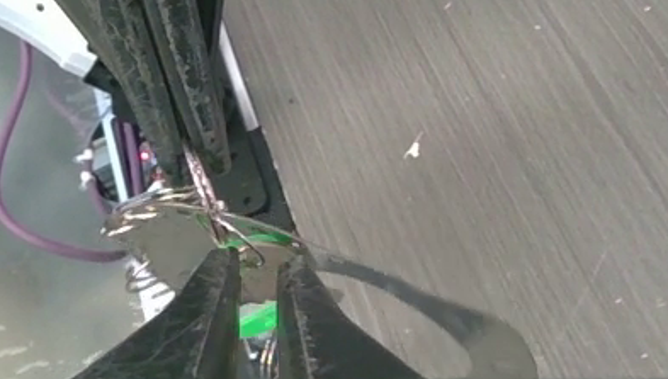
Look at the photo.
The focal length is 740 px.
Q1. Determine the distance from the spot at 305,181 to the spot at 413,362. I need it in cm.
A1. 15.4 centimetres

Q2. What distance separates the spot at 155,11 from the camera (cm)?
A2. 14.0 centimetres

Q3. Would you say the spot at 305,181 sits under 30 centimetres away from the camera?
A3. No

